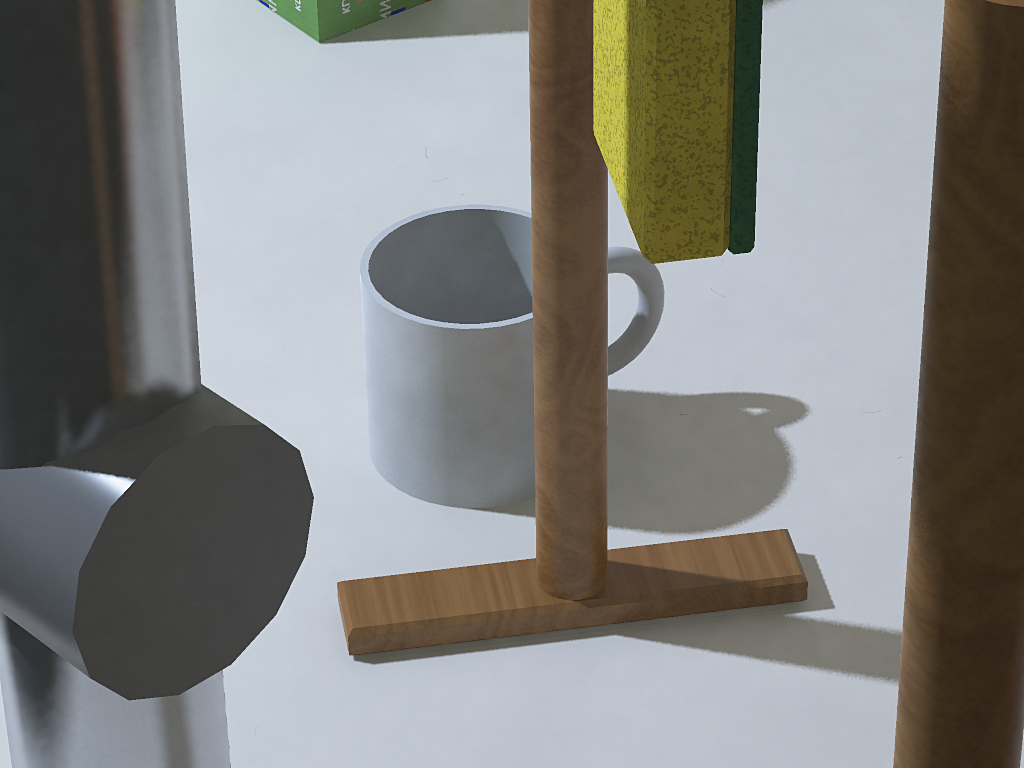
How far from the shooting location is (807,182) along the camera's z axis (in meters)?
1.393

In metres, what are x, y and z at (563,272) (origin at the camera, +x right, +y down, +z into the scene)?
(0.016, -0.036, 1.077)

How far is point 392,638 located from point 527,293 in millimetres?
164

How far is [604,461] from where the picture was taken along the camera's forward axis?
113.0 cm

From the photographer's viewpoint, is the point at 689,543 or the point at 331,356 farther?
the point at 331,356

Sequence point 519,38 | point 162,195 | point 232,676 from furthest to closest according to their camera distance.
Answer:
point 519,38
point 232,676
point 162,195

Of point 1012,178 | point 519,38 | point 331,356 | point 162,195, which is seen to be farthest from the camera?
point 519,38

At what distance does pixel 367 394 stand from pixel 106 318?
1.284ft

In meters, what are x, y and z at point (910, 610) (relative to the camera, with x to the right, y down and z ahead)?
(0.075, 0.042, 0.632)

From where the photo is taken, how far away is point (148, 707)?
0.912m

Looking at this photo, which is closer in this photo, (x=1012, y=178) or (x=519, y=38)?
(x=1012, y=178)

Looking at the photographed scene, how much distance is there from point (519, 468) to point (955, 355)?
0.625 m

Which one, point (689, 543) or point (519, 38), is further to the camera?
point (519, 38)

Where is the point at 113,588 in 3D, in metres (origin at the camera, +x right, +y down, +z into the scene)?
(-0.101, 0.052, 0.860)

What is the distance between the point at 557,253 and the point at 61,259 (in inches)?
10.92

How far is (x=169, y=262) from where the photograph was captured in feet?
2.771

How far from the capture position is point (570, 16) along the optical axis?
102.3 cm

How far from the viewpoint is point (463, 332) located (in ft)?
3.847

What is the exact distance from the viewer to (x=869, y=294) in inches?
52.18

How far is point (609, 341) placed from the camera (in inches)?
51.25

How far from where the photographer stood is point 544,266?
107.9 centimetres
